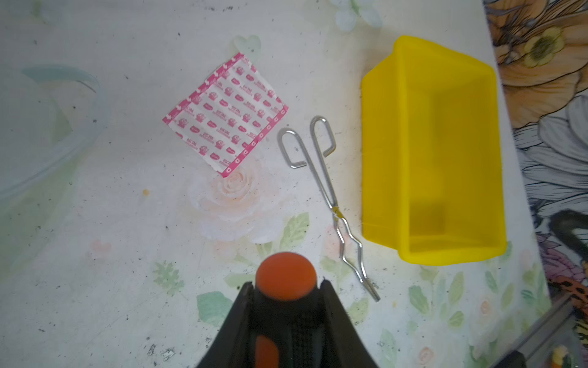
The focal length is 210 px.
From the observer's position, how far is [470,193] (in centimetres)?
30.1

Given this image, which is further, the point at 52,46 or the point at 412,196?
the point at 412,196

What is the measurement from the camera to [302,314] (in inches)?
2.66

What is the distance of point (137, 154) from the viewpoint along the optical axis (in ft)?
0.68

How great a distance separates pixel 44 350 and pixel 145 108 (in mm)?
216

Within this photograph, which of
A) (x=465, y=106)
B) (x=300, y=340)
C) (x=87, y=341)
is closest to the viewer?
(x=300, y=340)

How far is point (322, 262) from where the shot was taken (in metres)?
0.26

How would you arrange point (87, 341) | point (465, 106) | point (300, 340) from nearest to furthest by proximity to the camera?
1. point (300, 340)
2. point (87, 341)
3. point (465, 106)

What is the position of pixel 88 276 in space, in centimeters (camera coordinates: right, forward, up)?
(-18.1, 18.8, -8.5)

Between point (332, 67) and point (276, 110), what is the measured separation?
0.355 feet

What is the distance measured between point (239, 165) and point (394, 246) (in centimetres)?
19.2

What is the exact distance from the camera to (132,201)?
0.20 m

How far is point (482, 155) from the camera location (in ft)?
0.95

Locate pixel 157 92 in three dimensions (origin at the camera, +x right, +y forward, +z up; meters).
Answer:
(-0.136, 0.218, 0.084)

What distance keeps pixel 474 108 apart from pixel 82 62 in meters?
0.48

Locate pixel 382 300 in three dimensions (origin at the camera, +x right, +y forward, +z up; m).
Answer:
(0.134, 0.290, -0.162)

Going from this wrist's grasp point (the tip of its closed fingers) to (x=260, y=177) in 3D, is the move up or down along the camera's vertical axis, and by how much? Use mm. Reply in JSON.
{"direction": "up", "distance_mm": 51}

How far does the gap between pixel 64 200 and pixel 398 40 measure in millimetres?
371

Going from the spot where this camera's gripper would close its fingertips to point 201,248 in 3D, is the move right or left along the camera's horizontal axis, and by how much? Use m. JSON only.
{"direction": "left", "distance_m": 0.091}

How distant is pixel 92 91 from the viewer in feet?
0.65

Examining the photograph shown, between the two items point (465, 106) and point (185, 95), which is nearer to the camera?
point (185, 95)

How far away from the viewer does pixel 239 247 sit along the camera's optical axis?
23.2cm

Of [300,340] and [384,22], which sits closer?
[300,340]

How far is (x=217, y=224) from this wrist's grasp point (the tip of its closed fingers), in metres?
0.15

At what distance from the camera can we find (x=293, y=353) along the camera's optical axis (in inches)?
2.58

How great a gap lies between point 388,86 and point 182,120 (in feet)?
0.78

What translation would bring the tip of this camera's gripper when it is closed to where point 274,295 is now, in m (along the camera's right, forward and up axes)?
(-0.003, -0.025, 0.014)
